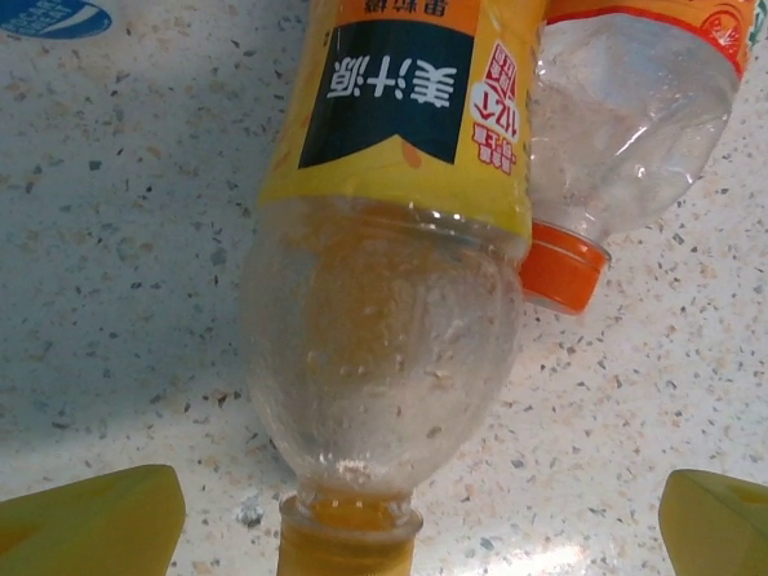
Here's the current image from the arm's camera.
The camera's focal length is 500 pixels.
Question: If the wrist rolled 180 degrees so the camera is upside down, would the orange cap at [564, 267] show up to the left or right of the yellow label at [387, 142]?
Answer: left

Question: If this photo were turned upside down, which would then appear higher in it: the yellow label at [387, 142] or the gold cap at [346, 571]?
Answer: the gold cap

Question: Where should a text box go to avoid covering the orange cap at [564, 267], left or right?
Answer: left

Question: In a NumPy image array indexed as img[row, col] with row 0 at the top, is the row index of the yellow label at [387, 142] larger than that of the gold cap at [346, 571]?
Answer: no

